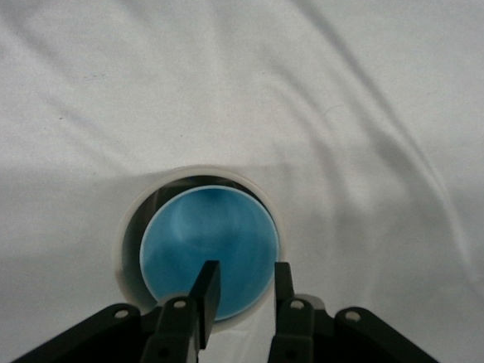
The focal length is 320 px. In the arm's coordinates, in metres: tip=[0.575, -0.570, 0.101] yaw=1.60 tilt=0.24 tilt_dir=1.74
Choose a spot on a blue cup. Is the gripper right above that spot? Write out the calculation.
Blue cup: at (211, 221)
Going straight down, the gripper lands at: (229, 246)
Error right in the picture ~ -0.011 m
Error up in the picture ~ 0.017 m
Picture right, in the arm's axes = (cos(yaw), sin(yaw)) = (cos(1.60), sin(1.60)) = (-0.029, 1.000)
Picture up, in the arm's axes = (-sin(yaw), cos(yaw)) = (-1.000, -0.029)
Move = error right * picture right + error up * picture up = -0.011 * (-0.029, 1.000) + 0.017 * (-1.000, -0.029) = (-0.017, -0.011) m
New position = tip + move = (0.575, -0.570) + (-0.017, -0.011) = (0.558, -0.581) m
Distance to move = sqrt((-0.017)**2 + (-0.011)**2) = 0.02025 m
Lined up (within 0.02 m)? 0.02025 >= 0.02, so no
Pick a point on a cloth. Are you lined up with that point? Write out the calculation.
Cloth: at (362, 89)
Going straight down, the gripper lands at: (229, 246)
Error right in the picture ~ 0.122 m
Error up in the picture ~ 0.123 m
Picture right, in the arm's axes = (cos(yaw), sin(yaw)) = (cos(1.60), sin(1.60)) = (-0.029, 1.000)
Picture up, in the arm's axes = (-sin(yaw), cos(yaw)) = (-1.000, -0.029)
Move = error right * picture right + error up * picture up = 0.122 * (-0.029, 1.000) + 0.123 * (-1.000, -0.029) = (-0.127, 0.118) m
New position = tip + move = (0.575, -0.570) + (-0.127, 0.118) = (0.448, -0.452) m
Distance to move = sqrt((-0.127)**2 + 0.118**2) = 0.173 m
Lined up (within 0.02 m)? 0.173 >= 0.02, so no
